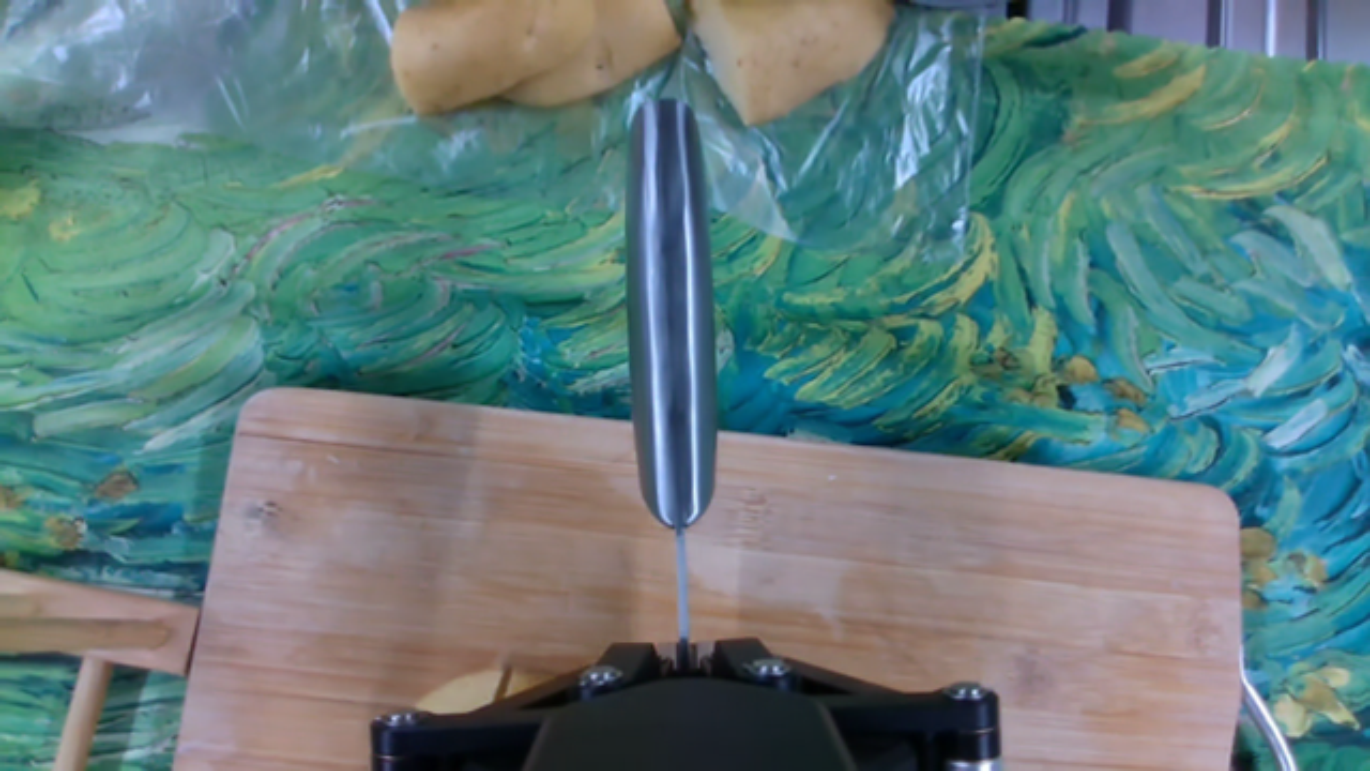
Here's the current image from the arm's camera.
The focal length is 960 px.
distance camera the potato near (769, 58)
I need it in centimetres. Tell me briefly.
35.4cm or so.

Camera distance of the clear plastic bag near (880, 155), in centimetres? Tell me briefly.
Roughly 36.6cm.

